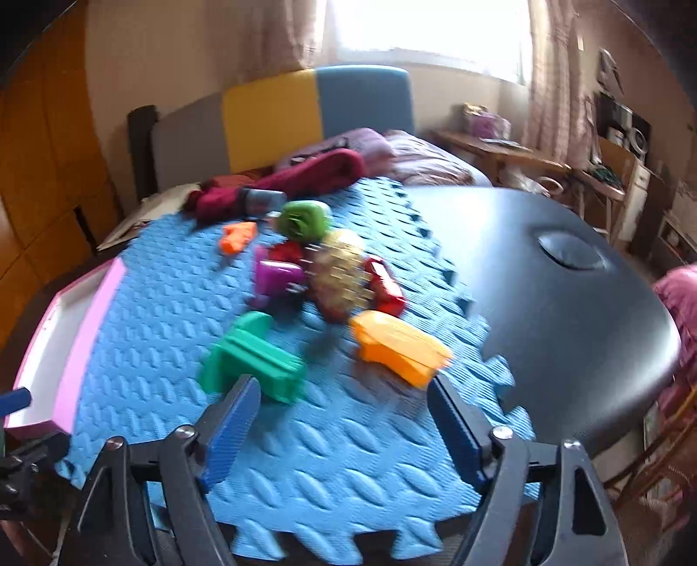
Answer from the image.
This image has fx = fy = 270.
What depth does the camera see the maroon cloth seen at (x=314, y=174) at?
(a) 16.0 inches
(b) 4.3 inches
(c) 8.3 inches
(a)

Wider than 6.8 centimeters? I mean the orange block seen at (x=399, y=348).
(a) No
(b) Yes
(a)

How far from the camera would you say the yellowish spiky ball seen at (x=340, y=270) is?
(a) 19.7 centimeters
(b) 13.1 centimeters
(a)

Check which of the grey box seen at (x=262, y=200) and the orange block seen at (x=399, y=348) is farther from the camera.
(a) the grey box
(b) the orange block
(a)

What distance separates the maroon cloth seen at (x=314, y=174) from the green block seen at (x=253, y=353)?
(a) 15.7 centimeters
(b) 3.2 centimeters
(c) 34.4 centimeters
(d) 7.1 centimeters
(c)

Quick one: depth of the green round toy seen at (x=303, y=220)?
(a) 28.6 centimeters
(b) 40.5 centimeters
(a)

